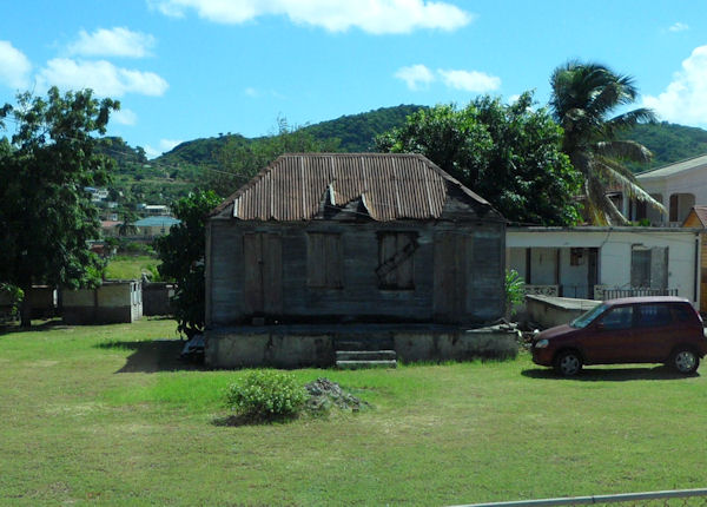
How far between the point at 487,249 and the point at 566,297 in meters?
8.96

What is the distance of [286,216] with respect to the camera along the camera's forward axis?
64.2ft

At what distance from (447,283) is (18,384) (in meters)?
10.8

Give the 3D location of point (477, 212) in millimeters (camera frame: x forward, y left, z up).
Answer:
(19797, -3388, 1108)

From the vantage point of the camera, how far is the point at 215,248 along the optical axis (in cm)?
1959

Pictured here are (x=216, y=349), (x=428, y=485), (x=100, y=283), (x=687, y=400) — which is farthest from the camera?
(x=100, y=283)

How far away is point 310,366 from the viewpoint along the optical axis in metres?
18.7

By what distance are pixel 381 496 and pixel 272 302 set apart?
1247 cm

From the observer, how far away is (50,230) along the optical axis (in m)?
27.1

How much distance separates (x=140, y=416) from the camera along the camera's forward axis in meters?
12.0

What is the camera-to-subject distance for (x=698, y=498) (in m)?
7.33

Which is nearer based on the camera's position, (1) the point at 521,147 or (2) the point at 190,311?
(2) the point at 190,311

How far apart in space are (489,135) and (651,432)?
69.7ft

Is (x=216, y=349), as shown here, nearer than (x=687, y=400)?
No

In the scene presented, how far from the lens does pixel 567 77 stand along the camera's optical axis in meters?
35.1

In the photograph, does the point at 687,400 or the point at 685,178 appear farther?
the point at 685,178

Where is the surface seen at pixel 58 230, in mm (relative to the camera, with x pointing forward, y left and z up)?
(27453, 11156, 868)

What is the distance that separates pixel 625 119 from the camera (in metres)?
35.6

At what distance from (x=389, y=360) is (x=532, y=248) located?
11.4 meters

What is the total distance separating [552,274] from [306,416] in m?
18.9

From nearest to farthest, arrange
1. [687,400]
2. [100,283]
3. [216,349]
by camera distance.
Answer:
[687,400], [216,349], [100,283]

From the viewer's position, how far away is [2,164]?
27.1 m

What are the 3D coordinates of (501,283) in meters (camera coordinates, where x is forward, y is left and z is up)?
(20.02, -4.07, -0.83)
